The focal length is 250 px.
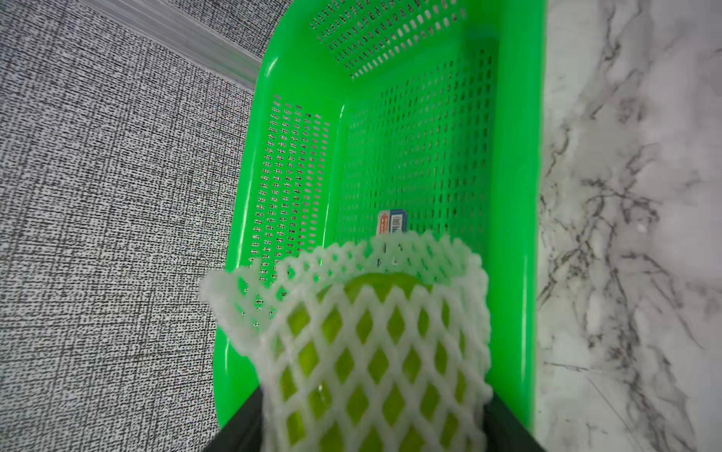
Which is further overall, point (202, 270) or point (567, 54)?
point (202, 270)

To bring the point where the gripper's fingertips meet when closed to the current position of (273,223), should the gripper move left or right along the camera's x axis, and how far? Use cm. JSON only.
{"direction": "left", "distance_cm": 9.1}

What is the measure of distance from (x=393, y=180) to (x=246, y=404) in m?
0.20

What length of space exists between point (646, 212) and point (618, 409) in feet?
0.30

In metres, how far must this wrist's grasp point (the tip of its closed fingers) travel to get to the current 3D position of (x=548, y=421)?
0.12

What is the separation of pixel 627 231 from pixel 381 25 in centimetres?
21.6

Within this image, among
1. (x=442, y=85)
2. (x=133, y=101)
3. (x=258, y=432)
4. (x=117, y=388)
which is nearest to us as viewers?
(x=258, y=432)

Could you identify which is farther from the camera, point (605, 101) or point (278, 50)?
point (278, 50)

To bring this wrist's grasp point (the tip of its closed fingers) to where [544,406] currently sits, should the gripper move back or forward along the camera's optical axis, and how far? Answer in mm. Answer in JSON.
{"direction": "forward", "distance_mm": 48}

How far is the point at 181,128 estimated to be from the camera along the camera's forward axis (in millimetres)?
358

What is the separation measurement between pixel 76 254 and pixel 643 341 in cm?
47.8

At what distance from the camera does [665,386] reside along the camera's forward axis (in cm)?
11.4

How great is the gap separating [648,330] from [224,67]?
54.5 centimetres

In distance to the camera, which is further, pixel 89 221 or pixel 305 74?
pixel 89 221

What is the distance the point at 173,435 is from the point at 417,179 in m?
0.40

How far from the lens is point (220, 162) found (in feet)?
1.27

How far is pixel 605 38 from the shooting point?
0.494 ft

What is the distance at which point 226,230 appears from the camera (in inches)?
14.83

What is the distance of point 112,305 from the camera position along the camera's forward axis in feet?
0.94

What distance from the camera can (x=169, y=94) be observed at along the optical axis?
0.35m

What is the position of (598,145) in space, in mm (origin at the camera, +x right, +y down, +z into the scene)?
(132, -46, 145)

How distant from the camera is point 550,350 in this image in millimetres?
146

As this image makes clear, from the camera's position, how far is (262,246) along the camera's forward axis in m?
0.23

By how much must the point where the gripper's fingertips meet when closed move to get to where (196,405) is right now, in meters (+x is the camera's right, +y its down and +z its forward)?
(-0.221, 0.160, 0.227)

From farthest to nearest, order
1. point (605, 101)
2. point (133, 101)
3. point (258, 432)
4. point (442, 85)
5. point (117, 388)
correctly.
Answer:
point (133, 101), point (117, 388), point (442, 85), point (605, 101), point (258, 432)

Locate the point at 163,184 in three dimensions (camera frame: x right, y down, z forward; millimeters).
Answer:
(-275, -57, 337)

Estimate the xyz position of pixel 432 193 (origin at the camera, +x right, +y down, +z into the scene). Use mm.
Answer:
(51, -27, 202)
